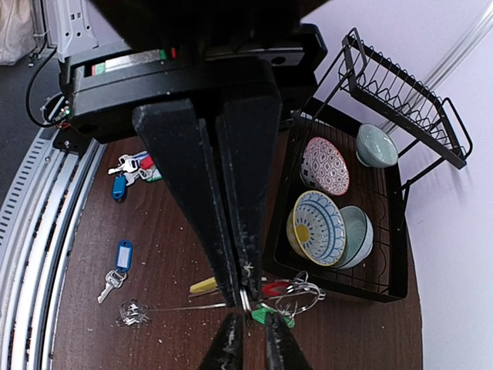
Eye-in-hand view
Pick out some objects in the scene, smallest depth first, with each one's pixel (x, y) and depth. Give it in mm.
silver key: [114, 280]; 324 mm
blue key tag: [125, 247]; 350 mm
blue key tag: [119, 186]; 388 mm
light green bowl: [359, 228]; 406 mm
silver key: [131, 178]; 407 mm
silver key: [130, 165]; 417 mm
yellow patterned bowl: [316, 230]; 445 mm
red patterned bowl: [323, 168]; 469 mm
black dish rack: [370, 77]; 545 mm
light green bowl: [375, 149]; 576 mm

